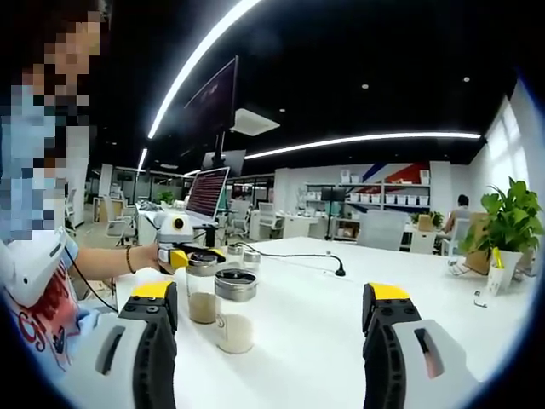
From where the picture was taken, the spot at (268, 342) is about 0.225 meters away.
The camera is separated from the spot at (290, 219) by 3.869 meters.
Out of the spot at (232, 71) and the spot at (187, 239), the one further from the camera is the spot at (232, 71).
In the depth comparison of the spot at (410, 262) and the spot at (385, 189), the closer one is the spot at (410, 262).
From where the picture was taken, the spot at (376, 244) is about 1.371 meters away.
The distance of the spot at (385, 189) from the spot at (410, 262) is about 4.571 meters.
